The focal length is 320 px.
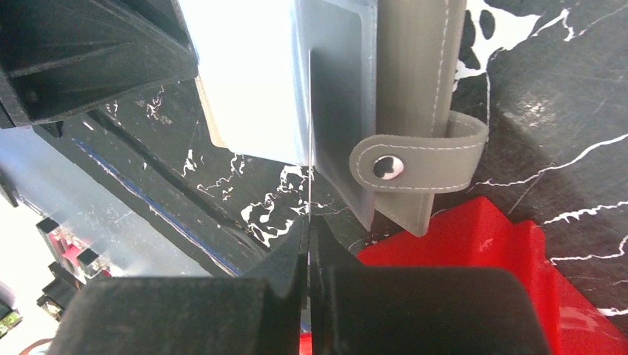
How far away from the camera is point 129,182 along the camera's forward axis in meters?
0.361

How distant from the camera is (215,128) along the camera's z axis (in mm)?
216

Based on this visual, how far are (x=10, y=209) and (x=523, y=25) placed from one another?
40.96 inches

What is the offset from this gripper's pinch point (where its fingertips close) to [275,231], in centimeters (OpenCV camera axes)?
(-3.1, 2.4, 12.3)

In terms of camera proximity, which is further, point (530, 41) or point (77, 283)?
point (77, 283)

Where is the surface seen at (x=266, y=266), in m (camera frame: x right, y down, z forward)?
(-0.013, 0.023, 0.086)

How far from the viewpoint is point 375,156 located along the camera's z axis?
9.6cm

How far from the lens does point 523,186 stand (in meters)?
0.145

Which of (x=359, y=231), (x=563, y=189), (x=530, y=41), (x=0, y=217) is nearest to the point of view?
(x=530, y=41)

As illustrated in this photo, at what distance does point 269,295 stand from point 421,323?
0.018 metres

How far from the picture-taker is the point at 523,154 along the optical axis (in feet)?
0.448

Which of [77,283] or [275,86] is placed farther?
[77,283]

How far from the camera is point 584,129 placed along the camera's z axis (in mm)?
120

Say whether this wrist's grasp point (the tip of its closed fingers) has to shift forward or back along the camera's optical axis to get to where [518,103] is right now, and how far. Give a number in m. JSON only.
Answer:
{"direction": "back", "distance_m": 0.024}

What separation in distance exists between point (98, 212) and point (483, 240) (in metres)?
0.537

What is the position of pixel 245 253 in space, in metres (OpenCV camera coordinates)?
(-0.072, 0.075, 0.334)

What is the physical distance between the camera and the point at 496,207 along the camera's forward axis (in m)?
0.156

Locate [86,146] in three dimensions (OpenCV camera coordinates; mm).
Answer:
(-258, -39, 359)

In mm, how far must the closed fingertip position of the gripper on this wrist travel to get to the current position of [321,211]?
77

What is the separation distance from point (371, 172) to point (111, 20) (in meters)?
0.124

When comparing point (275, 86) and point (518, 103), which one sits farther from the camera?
point (275, 86)

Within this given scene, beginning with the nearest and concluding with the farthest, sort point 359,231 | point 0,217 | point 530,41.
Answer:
1. point 530,41
2. point 359,231
3. point 0,217

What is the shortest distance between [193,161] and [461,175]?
0.224 m

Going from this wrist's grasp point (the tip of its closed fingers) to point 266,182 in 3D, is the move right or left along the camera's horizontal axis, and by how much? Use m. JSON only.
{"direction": "left", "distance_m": 0.034}

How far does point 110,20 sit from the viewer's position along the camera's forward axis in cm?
13.1

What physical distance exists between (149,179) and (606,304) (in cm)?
36.9

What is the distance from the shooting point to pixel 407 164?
0.308ft
